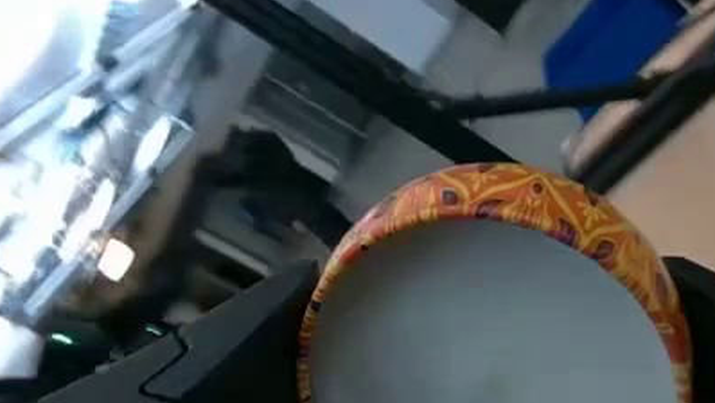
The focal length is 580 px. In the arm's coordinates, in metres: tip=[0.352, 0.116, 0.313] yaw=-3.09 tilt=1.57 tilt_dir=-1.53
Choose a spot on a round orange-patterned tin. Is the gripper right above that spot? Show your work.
Round orange-patterned tin: pixel (493, 328)
Spot straight below the gripper: below the image
Offset right in the image ≈ 0.004 m
Offset up in the image ≈ -0.021 m, after correcting for the viewing angle (in raw pixels, the point is above the landing spot)
Image right, in the arm's axes = (cos(yaw), sin(yaw)) = (cos(-3.09), sin(-3.09)) = (-0.999, -0.052)
Image up, in the arm's axes = (-sin(yaw), cos(yaw)) = (0.052, -0.999)
Move = offset right × image right + offset up × image up = 0.004 × (-0.999, -0.052) + (-0.021) × (0.052, -0.999) = (-0.005, 0.021) m
Goal = tip + move = (0.352, 0.116) + (-0.005, 0.021) = (0.347, 0.137) m
Length of the move = √((-0.005)² + 0.021²) = 0.022 m
Lined up (within 0.02 m)? 0.022 ≥ 0.02, so no
